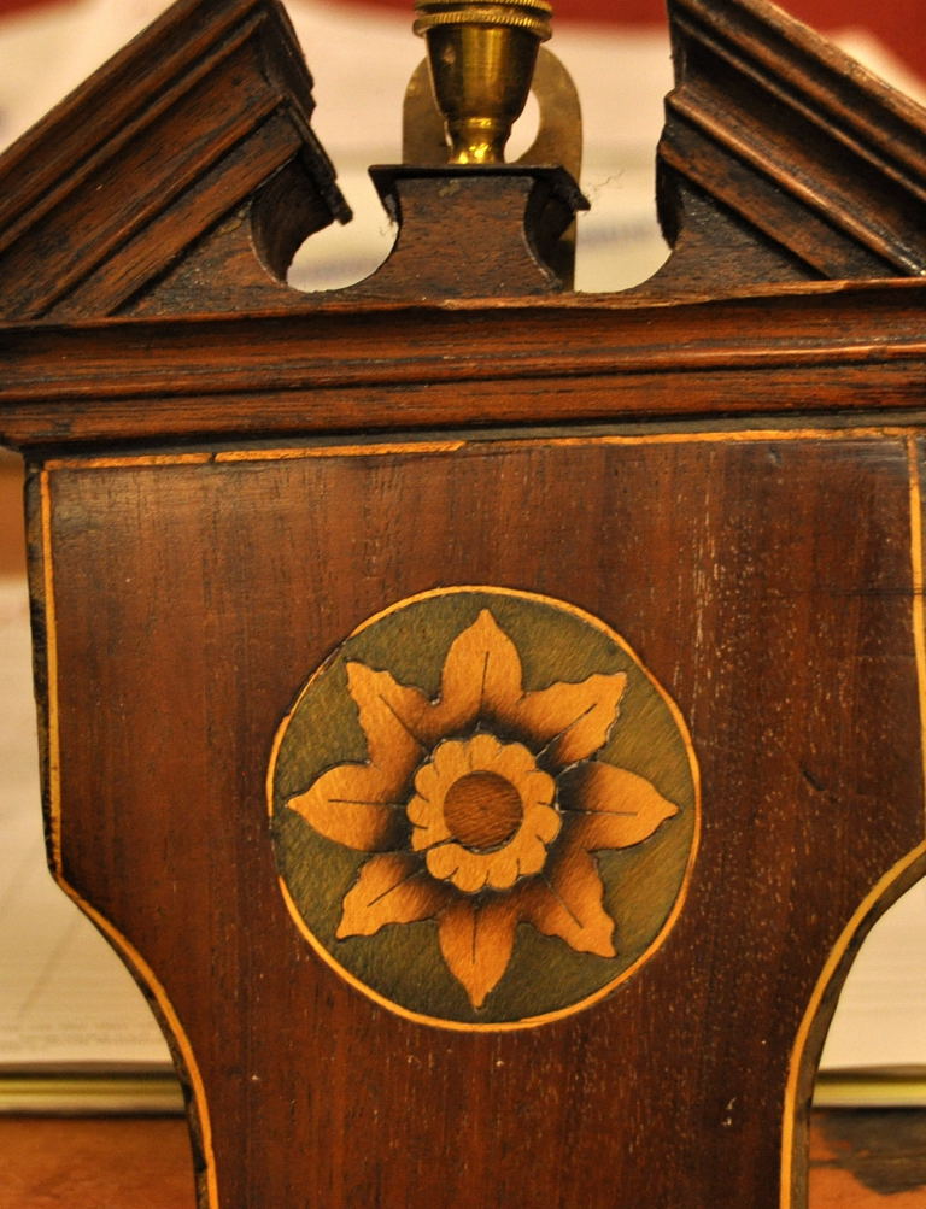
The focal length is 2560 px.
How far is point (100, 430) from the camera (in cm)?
28.1
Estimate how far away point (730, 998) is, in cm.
27.7
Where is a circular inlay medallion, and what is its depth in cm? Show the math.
Position in the image: (482, 809)
Edge pixels: (446, 591), (522, 1023)
Span in the image = √((522 - 446)² + (1023 - 591)²) = 439 px
Real span ≈ 4.8 cm
Distance = focal length · real span / span in the image = 2560 · 4.8 / 439 = 28.0 cm
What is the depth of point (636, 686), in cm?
27.7
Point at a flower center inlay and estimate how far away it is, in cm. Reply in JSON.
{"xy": [482, 810], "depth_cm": 27.8}
